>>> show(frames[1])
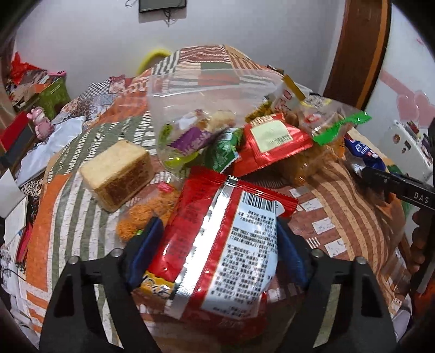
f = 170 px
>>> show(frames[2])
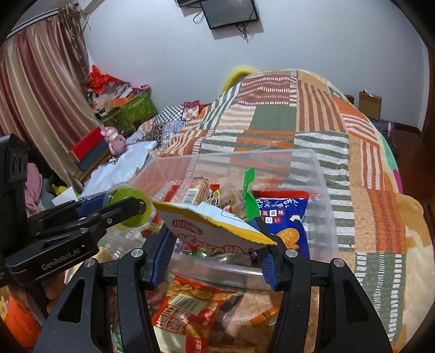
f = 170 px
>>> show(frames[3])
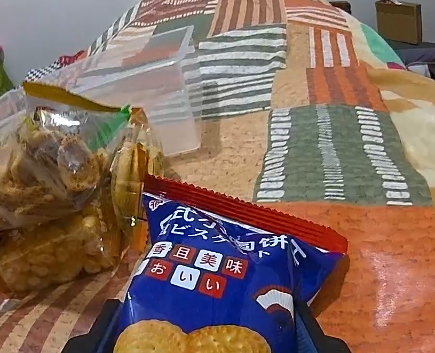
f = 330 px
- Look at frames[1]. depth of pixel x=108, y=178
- Around 13.2cm.
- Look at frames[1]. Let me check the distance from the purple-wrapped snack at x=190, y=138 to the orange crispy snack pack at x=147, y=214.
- Around 7.4cm.
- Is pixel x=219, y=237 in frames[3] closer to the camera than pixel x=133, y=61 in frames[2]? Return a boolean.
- True
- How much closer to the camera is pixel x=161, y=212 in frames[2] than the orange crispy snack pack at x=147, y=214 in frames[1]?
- 4.9cm.
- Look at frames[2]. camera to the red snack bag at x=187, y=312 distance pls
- Around 10.6cm.
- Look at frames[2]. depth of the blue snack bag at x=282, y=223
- Around 15.3cm.
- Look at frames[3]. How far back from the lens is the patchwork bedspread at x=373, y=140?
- Around 21.4cm.
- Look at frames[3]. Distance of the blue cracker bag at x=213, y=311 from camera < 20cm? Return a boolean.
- True
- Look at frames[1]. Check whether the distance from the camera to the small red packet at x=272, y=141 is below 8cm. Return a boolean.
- False
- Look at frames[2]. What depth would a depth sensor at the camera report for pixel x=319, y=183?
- Around 14.3cm.
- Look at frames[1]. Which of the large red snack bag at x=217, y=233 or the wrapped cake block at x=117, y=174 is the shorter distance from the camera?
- The large red snack bag.
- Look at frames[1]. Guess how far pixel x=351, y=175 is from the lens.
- Around 17.2cm.
